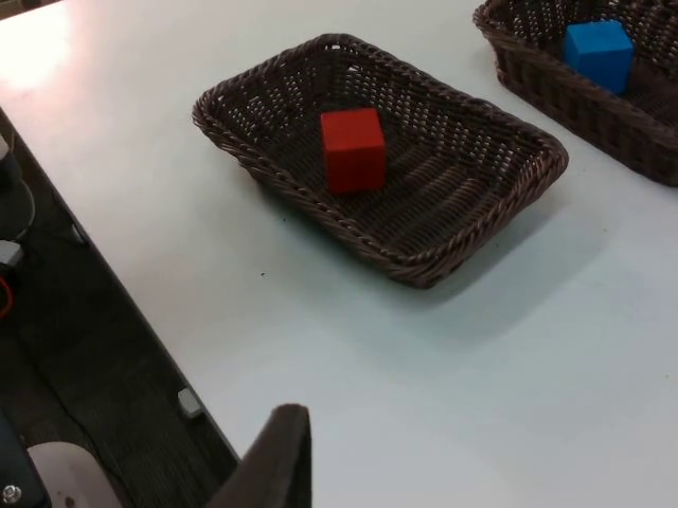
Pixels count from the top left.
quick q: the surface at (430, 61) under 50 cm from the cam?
No
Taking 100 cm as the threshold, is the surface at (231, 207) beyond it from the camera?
No
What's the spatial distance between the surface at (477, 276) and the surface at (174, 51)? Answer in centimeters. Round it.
47 cm
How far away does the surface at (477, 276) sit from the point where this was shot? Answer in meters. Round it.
0.50 m
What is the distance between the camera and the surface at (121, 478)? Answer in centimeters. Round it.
122 cm
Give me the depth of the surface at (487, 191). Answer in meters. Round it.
0.56 m
